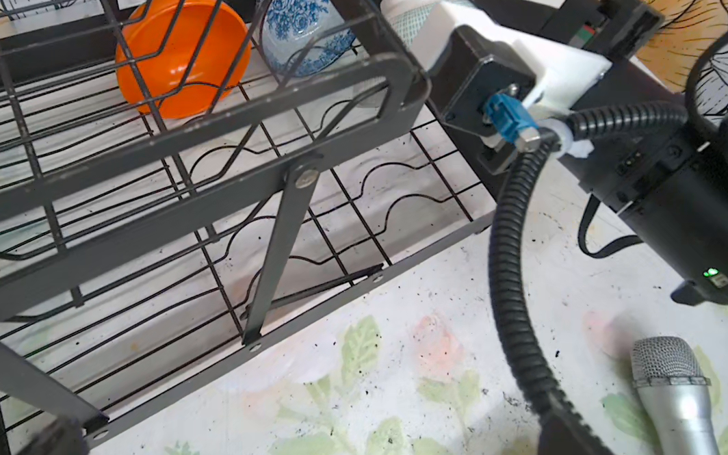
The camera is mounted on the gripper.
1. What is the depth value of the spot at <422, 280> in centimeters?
40.9
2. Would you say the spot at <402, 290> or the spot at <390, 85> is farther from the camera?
spot at <402, 290>
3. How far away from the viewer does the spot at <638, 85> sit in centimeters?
22.7
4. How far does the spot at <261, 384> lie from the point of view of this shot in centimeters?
34.1
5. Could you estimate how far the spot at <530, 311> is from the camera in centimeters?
42.6
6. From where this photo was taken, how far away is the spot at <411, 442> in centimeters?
35.6
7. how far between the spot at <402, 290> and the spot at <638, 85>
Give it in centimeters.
22.8
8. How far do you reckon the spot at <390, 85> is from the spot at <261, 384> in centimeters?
26.9
